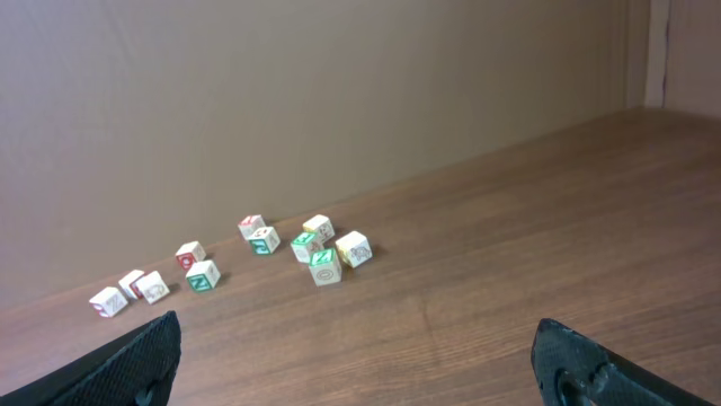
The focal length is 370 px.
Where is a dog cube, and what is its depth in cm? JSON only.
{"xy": [108, 302], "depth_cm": 51.5}
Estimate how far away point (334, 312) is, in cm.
38.8
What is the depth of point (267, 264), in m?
0.521
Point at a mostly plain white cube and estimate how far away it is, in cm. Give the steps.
Position in the image: (352, 244)
Edges: (346, 234), (362, 263)
Apparent size = √((362 - 346)² + (263 - 234)²) = 33 px
True size ≈ 4.0 cm
Depth = focal length · true size / apparent size = 370 · 4.0 / 33 = 44.8 cm
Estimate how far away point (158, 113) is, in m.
0.549
